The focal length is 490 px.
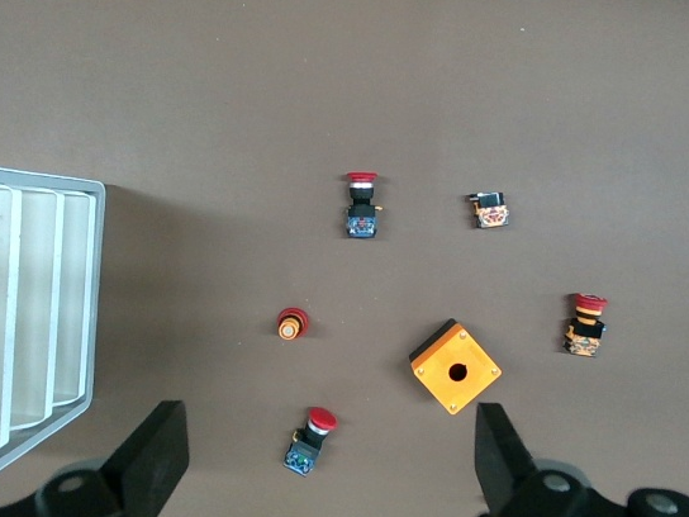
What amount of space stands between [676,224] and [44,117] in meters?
0.80

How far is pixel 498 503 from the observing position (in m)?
0.12

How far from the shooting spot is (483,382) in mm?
563

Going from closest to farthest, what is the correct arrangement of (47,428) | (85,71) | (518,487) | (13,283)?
(518,487) < (13,283) < (47,428) < (85,71)

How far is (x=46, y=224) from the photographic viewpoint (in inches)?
20.80

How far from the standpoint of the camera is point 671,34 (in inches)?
22.89

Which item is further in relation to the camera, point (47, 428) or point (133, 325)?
point (133, 325)

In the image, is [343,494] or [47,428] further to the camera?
[343,494]

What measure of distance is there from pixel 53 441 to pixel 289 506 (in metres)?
0.31

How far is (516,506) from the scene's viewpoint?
0.10 meters

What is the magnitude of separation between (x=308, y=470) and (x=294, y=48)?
51.7cm

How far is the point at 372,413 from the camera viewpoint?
24.97 inches

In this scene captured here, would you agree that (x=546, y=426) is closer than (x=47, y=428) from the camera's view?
No

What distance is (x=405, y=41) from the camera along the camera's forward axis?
59.2 centimetres

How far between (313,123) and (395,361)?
31.6 centimetres

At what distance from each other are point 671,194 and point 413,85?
358mm

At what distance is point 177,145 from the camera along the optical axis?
61.1 cm

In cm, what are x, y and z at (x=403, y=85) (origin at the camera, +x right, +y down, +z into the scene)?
(7.3, -21.3, 59.7)

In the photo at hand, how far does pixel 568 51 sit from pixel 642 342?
385 mm

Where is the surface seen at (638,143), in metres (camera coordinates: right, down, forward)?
(0.373, -0.145, 0.595)

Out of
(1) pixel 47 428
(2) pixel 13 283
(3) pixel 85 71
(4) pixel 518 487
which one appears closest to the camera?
(4) pixel 518 487

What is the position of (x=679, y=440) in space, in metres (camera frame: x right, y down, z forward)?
(0.446, 0.242, 0.627)

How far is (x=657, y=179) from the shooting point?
1.962ft
